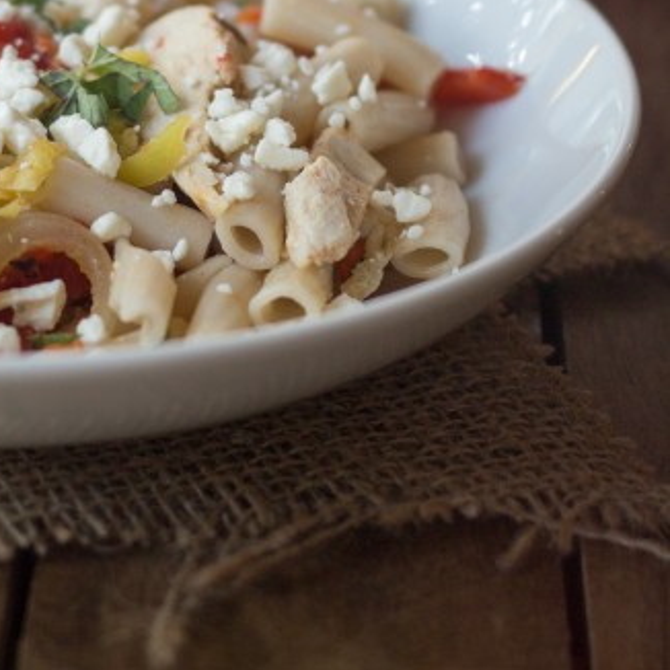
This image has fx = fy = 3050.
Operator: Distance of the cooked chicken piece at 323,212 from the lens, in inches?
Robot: Relative to the camera, the cooked chicken piece at 323,212 sits at a depth of 26.6 inches.
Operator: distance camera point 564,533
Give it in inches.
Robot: From where the picture was taken, point 564,533 is about 25.7 inches away.
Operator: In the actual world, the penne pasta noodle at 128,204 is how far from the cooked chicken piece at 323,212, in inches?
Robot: distance from the penne pasta noodle at 128,204 to the cooked chicken piece at 323,212 is roughly 1.8 inches
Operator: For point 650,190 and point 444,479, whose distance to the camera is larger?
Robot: Of point 650,190 and point 444,479, the one with the larger depth is point 650,190.
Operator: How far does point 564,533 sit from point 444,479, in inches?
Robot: The real-world distance between point 444,479 and point 564,533 is approximately 1.2 inches.
